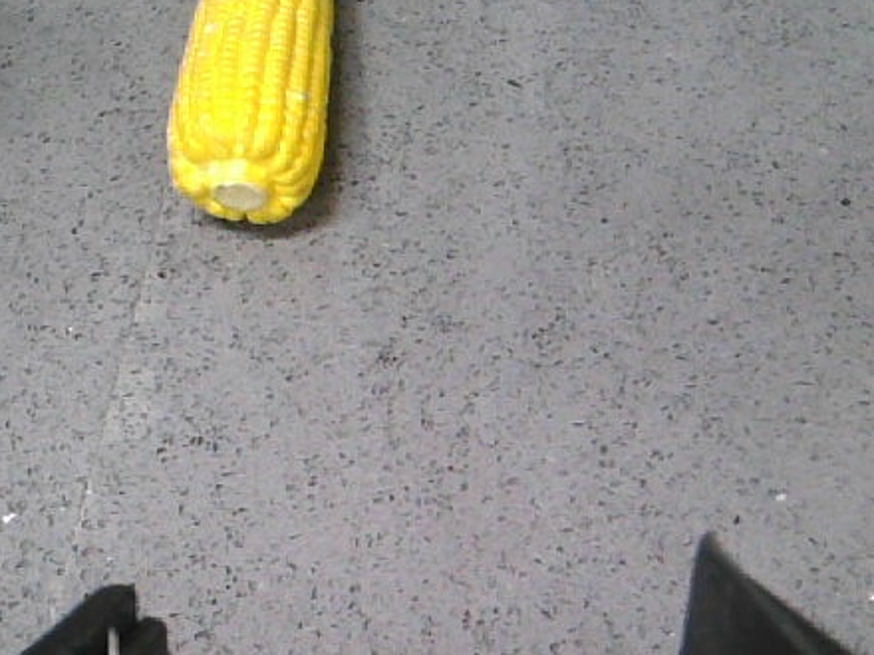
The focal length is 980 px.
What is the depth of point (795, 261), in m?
0.327
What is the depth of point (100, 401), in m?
0.303
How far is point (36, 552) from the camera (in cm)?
27.7
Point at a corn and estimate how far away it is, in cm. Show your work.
Position in the image: (249, 108)
Opposite edges: (182, 67), (329, 78)
Size in pixels = sqrt((329 - 182)^2 + (78 - 67)^2) = 147 px
Actual size ≈ 4.9 cm
Depth = focal length * actual size / size in pixels = 980 * 4.9 / 147 = 32.7 cm
